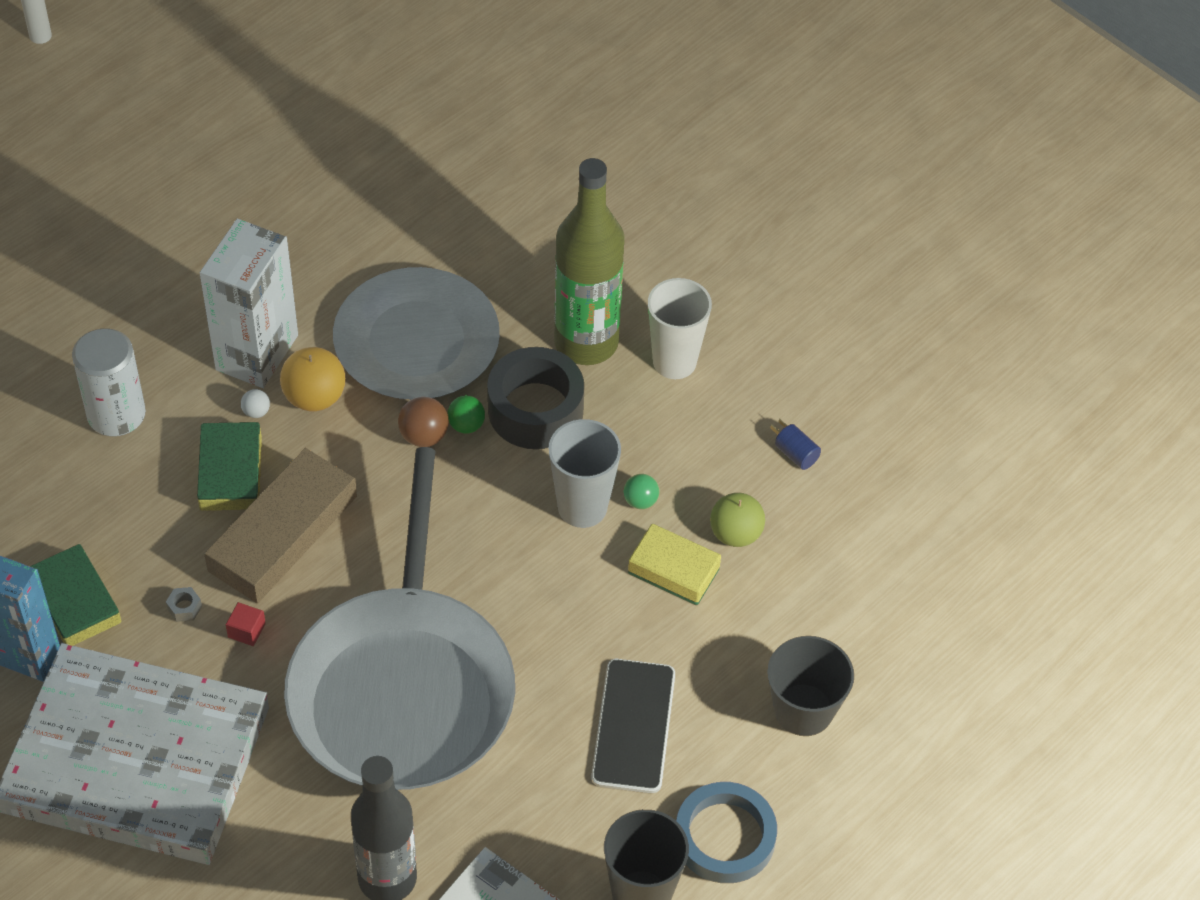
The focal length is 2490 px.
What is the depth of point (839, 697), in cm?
261.0
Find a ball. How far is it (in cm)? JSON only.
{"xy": [423, 421], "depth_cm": 277.8}
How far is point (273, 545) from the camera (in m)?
2.69
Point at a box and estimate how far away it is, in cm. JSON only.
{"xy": [249, 302], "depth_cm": 273.1}
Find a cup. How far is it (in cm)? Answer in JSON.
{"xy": [809, 683], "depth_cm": 265.1}
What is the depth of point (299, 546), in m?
2.71
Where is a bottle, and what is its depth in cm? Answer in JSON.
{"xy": [589, 273], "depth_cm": 275.4}
